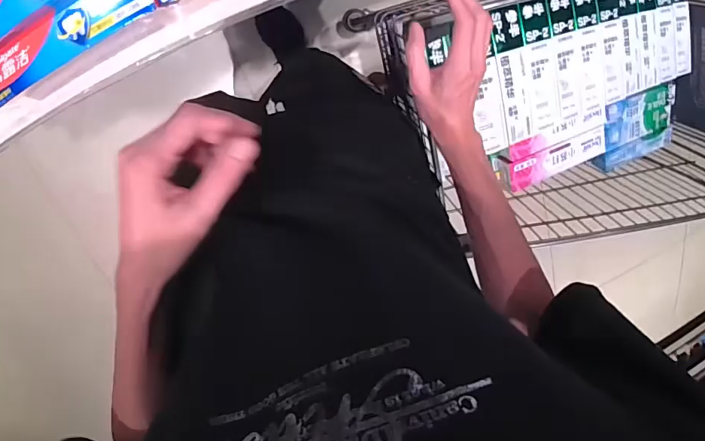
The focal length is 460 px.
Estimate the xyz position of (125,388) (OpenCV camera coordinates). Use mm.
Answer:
(-178, 136, 319)

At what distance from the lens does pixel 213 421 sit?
0.226 metres

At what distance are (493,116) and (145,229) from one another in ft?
1.804

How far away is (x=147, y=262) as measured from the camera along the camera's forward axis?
27.1cm

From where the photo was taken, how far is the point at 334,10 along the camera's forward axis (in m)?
1.227

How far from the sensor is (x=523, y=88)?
2.144 feet

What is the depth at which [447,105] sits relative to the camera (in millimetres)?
417

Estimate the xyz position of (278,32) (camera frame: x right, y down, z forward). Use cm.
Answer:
(-21.7, -56.2, 129.4)

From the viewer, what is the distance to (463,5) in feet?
1.211

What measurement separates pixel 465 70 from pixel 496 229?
15.4 centimetres

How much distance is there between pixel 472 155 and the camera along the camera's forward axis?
0.440 metres

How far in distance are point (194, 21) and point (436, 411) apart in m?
0.459

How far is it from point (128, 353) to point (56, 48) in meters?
0.304

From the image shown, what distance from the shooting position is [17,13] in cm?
30.7

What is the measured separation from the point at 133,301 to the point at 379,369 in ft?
0.575

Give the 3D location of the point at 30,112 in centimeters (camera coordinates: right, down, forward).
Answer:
(-40.8, -13.5, 47.2)

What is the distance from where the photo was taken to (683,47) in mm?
706
